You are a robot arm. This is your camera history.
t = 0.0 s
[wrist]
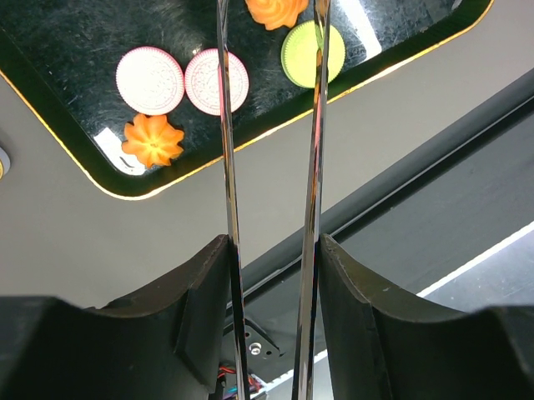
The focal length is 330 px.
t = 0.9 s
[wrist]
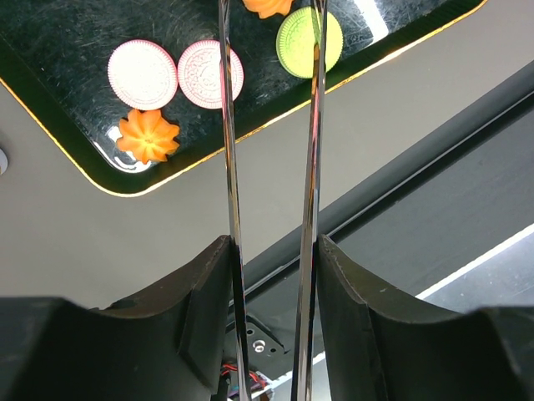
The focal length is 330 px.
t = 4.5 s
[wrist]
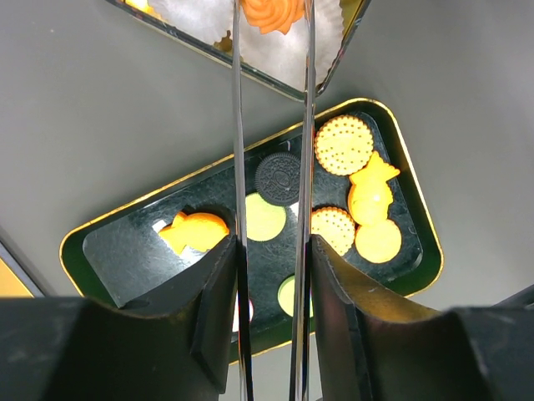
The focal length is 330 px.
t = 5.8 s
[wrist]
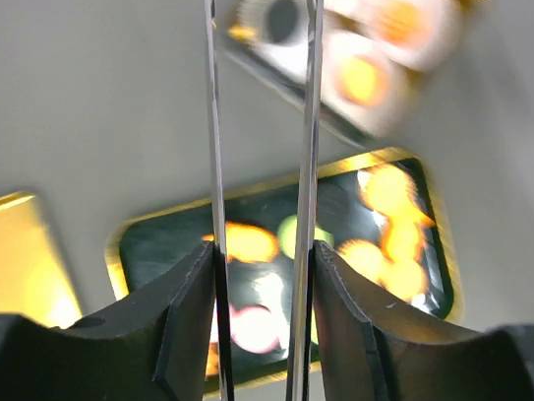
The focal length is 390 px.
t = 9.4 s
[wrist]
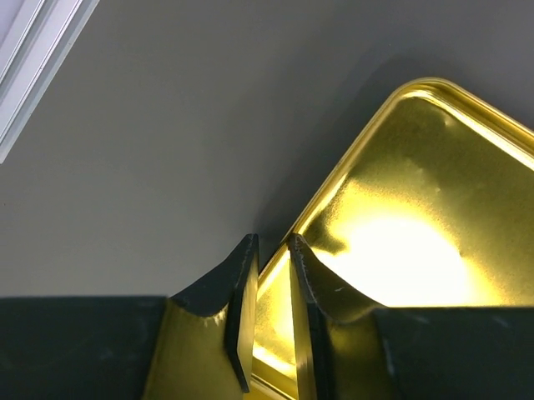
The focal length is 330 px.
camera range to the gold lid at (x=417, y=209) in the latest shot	139 mm.
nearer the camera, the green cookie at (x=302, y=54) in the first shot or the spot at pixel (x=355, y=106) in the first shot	The green cookie at (x=302, y=54) in the first shot.
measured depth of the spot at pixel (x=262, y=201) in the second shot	287 mm.
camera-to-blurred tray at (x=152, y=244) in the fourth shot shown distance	376 mm.
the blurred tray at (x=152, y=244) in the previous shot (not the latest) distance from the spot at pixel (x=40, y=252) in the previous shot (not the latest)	110 mm.
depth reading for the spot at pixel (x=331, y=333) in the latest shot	45 mm.
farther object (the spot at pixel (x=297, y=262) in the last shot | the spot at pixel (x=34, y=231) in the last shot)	The spot at pixel (x=34, y=231) in the last shot.
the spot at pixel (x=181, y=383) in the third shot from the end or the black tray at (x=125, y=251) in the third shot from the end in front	The spot at pixel (x=181, y=383) in the third shot from the end.
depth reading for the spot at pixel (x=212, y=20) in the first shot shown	218 mm.
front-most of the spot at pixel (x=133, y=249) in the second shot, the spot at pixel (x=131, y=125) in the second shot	The spot at pixel (x=131, y=125) in the second shot.
